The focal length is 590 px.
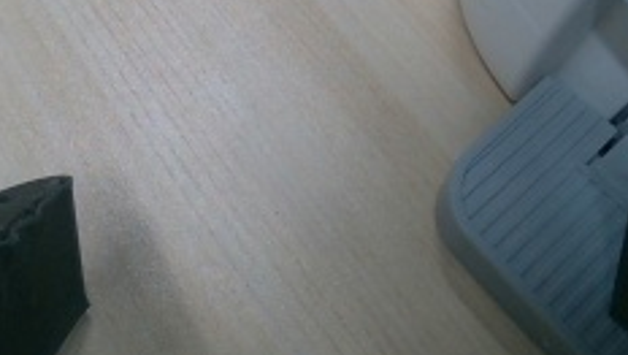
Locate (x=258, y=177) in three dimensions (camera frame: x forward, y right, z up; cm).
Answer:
(11.5, -1.1, 0.0)

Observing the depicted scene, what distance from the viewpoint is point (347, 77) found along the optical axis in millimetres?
129

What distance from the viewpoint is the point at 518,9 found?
114 millimetres

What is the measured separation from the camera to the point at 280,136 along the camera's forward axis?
0.12 m

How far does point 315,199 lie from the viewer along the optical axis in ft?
0.38

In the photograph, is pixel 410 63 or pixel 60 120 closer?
pixel 60 120

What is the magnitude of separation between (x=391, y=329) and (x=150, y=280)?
4.3 centimetres

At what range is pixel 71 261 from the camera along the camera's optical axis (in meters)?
0.08

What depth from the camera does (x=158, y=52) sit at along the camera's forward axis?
124 millimetres

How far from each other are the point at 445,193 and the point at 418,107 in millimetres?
27

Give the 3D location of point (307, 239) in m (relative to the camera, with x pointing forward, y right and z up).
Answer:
(0.111, -0.001, -0.012)

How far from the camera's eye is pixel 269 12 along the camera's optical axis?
134mm

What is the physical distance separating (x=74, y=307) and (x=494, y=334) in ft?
0.24

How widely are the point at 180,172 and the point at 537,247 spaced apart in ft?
0.22

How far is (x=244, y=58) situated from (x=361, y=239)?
47mm

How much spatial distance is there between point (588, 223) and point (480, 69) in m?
0.04

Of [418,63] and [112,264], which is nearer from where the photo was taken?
[112,264]

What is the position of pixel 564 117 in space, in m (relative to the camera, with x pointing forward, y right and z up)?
(0.113, 0.047, 0.011)

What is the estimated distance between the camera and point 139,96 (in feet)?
0.39

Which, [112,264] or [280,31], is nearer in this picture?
[112,264]

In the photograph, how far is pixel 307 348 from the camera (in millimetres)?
102
